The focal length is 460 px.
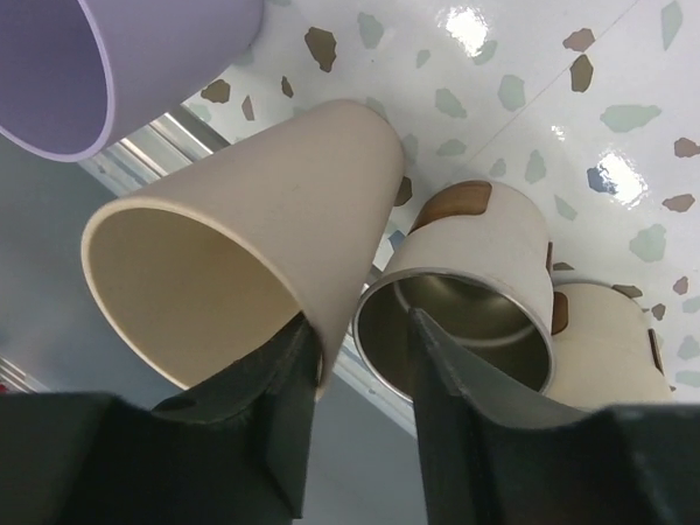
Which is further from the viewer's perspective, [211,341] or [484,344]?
[484,344]

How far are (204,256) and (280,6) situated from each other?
0.387ft

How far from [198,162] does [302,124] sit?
52mm

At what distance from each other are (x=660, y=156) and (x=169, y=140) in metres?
0.253

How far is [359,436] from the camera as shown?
383 mm

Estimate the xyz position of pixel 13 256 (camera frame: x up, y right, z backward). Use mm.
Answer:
(6, -313, -433)

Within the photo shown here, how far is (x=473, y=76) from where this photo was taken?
0.192 metres

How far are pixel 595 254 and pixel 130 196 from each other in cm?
20.0

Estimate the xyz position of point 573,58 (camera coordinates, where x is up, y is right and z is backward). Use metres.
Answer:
(0.079, 0.087, -0.174)

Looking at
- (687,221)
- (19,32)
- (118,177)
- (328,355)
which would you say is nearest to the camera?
(328,355)

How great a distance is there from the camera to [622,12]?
0.160m

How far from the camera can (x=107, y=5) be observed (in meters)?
0.126

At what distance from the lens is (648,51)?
0.535 ft

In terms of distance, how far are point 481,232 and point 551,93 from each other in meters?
0.066

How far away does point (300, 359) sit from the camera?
0.111m

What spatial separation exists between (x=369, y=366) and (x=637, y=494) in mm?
171

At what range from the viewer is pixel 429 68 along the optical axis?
0.647ft

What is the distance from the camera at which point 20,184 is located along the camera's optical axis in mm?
362

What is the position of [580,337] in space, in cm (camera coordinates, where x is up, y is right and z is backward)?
(-3.3, 10.1, -19.7)

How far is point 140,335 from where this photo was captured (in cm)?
16.9

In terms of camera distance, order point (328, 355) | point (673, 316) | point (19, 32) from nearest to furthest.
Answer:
1. point (328, 355)
2. point (19, 32)
3. point (673, 316)

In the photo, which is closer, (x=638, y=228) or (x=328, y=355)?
(x=328, y=355)

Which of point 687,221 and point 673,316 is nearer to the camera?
point 687,221
